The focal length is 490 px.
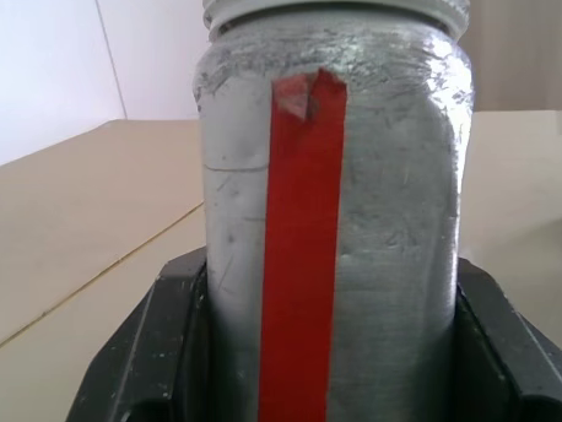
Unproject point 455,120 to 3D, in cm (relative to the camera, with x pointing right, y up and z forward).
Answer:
(2.3, 1.2, 6.6)

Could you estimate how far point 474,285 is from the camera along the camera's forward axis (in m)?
0.074

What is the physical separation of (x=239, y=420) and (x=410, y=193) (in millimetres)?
40

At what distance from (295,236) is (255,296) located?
0.035 ft

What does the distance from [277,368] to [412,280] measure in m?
0.021

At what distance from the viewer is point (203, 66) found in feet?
0.232

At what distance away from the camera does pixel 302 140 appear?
61 mm

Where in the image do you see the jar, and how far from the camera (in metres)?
[333, 245], 0.061 metres

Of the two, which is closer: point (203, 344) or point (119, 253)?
point (203, 344)

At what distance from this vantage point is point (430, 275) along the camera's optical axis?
0.214 ft

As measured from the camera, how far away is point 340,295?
0.204 ft

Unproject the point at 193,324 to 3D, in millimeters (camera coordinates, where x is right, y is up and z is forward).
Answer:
(-12, -16, 65)

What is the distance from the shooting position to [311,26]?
0.206 feet

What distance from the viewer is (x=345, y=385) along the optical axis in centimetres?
6.4

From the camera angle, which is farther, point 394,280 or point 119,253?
point 119,253

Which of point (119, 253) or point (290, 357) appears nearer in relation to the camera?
point (290, 357)

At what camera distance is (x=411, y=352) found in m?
0.066
